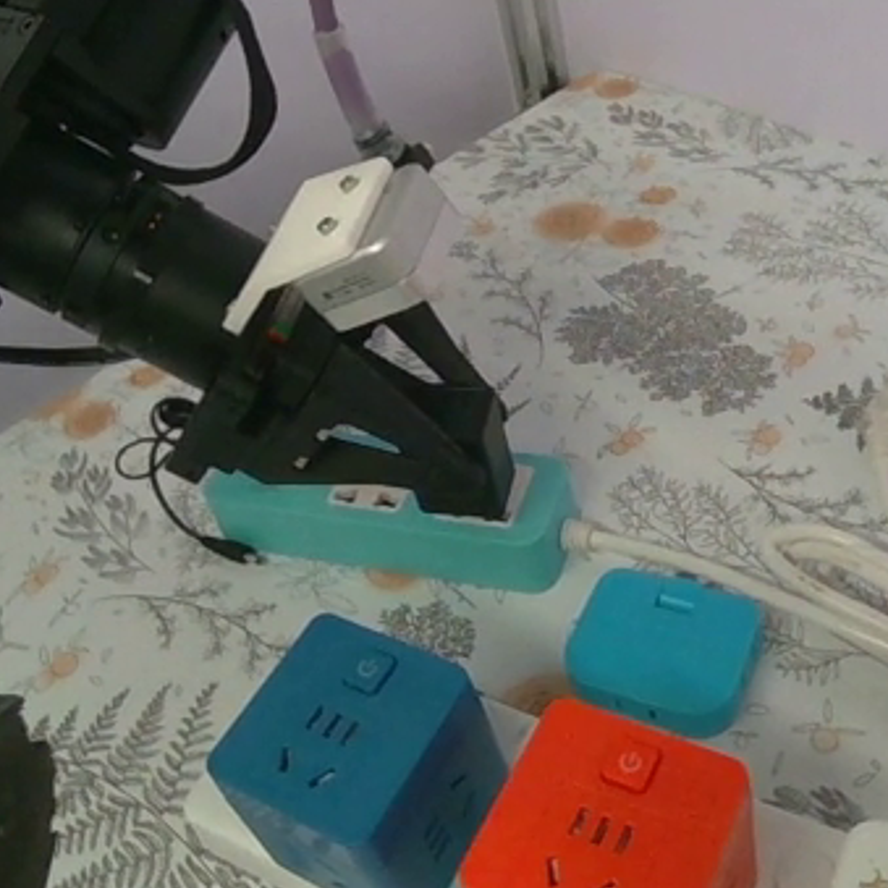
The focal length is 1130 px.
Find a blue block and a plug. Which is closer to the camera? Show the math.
Blue block: pixel (661, 650), depth ≈ 40.6 cm
Plug: pixel (606, 878), depth ≈ 27.4 cm
Compare the depths: 27.4 < 40.6
Closer to the camera: plug
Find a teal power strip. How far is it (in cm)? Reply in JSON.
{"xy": [368, 527], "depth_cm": 46.4}
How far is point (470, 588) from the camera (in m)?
0.46
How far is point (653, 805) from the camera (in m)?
0.29
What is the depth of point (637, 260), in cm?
61.7
